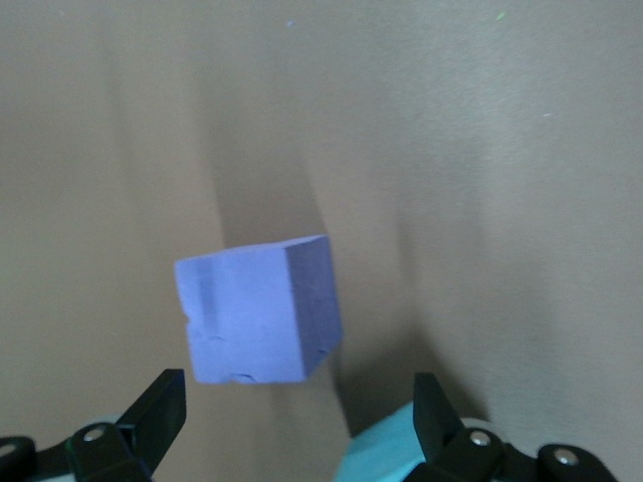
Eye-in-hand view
For the log: distance between the light blue block at pixel x=384, y=450 and the purple block at pixel x=256, y=311?
0.092 meters
What is the true 3D distance from the surface at x=477, y=187 to the surface at x=399, y=56?
0.077 meters
Which is closer: the surface at x=445, y=243, the surface at x=73, y=343?
the surface at x=445, y=243
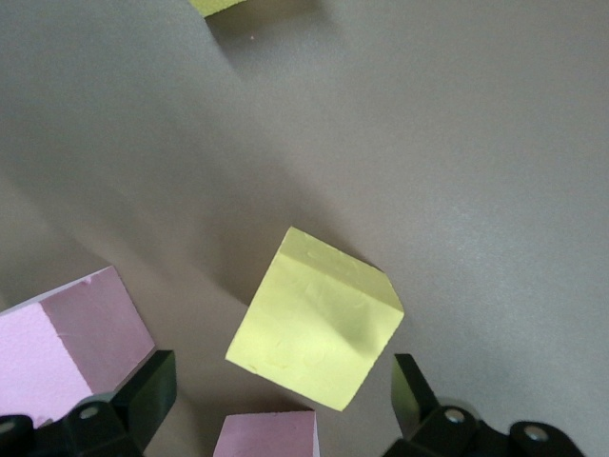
For the log: distance between the surface at x=222, y=393 and the yellow block at pixel x=314, y=328?
0.118 meters
What is the true 3D distance from the surface at x=476, y=330 to the surface at x=24, y=295?
0.289 meters
Which is closer: the yellow block at pixel x=314, y=328, the surface at x=222, y=393?
the yellow block at pixel x=314, y=328
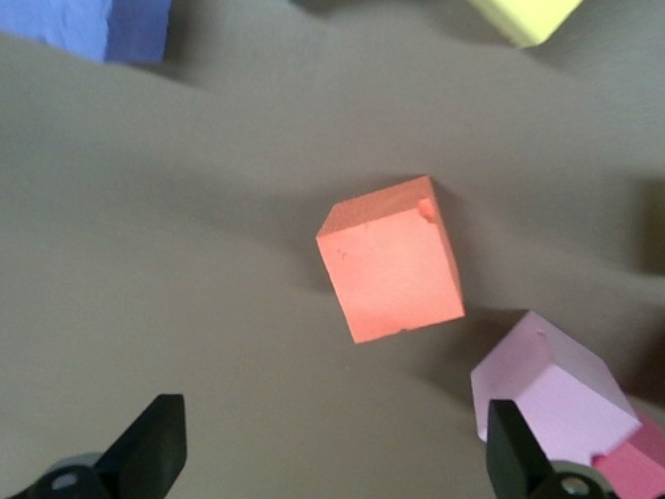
For the log: distance between the surface at x=507, y=309 and the surface at x=24, y=474?
0.405 meters
What is the true 3D distance from the surface at x=434, y=5 to the matte orange foam cube at pixel x=392, y=256?
0.136 meters
Which is closer: the surface at x=353, y=372, the matte orange foam cube at pixel x=392, y=256?
the matte orange foam cube at pixel x=392, y=256
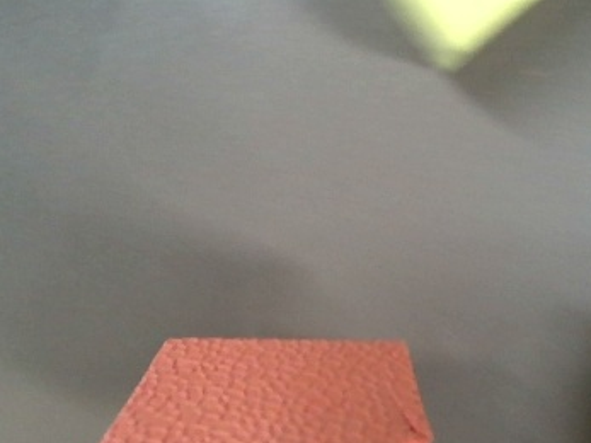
For the log: distance between the surface at x=12, y=94 and the surface at x=356, y=159?
0.118 meters
What is the true 3D distance from the surface at x=41, y=200 to the surface at x=131, y=314?
0.050 meters
